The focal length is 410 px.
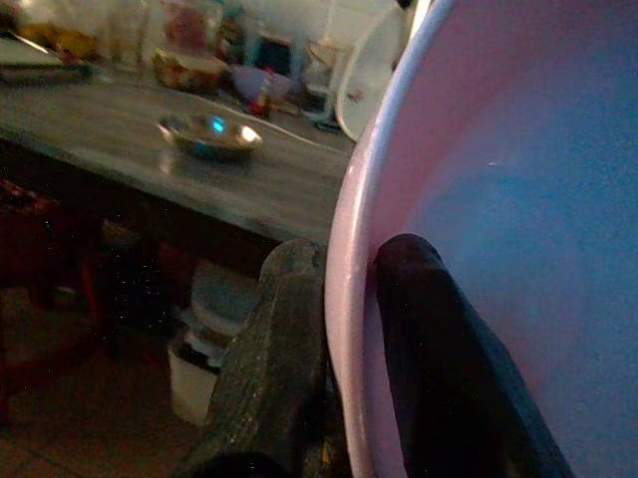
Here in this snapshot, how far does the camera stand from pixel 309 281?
0.235 feet

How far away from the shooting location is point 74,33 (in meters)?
0.81

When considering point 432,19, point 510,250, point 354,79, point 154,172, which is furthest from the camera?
point 354,79

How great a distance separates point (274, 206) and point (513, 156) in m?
0.35

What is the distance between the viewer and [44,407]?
0.86 m

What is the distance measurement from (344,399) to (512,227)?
83mm

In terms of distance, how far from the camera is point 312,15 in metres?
0.91

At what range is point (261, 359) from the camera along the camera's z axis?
2.28 inches

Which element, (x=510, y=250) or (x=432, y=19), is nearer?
(x=432, y=19)

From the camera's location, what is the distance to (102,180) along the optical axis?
0.43 metres

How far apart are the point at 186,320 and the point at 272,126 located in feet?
1.41

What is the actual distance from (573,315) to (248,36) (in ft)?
3.25

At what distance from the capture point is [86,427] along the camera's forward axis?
2.778 ft

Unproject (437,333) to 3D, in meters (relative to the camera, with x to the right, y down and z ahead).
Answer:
(0.018, 0.015, 0.062)

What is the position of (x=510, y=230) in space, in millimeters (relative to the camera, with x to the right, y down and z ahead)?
(58, -1, 121)

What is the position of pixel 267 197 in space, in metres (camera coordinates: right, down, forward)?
(-0.058, -0.040, 0.464)

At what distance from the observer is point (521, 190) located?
0.392 feet

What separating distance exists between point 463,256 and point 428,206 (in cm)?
2.0

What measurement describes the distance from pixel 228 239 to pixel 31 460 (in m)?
0.73

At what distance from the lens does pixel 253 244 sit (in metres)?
0.41

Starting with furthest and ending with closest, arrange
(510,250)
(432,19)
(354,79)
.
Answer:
(354,79) > (510,250) > (432,19)

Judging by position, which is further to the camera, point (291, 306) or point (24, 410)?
point (24, 410)
